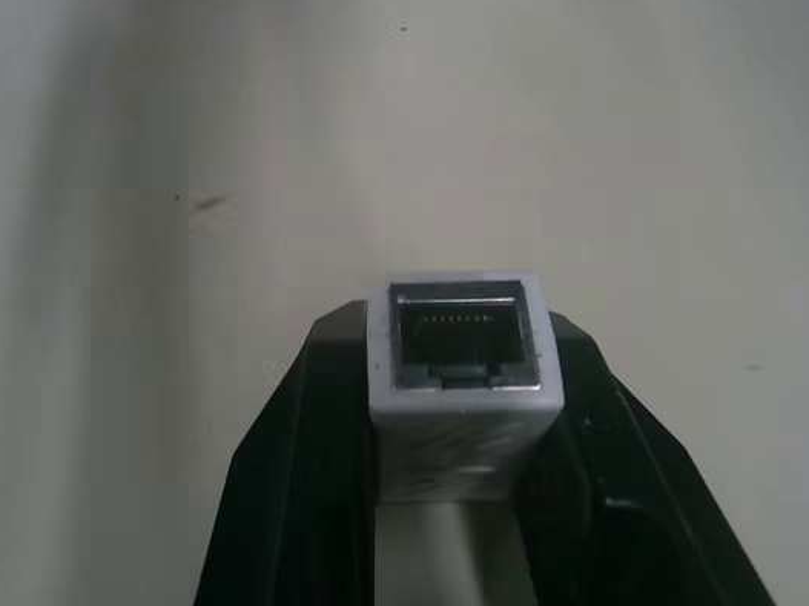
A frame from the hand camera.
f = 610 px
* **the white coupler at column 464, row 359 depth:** 70 mm
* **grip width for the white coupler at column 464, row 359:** 21 mm
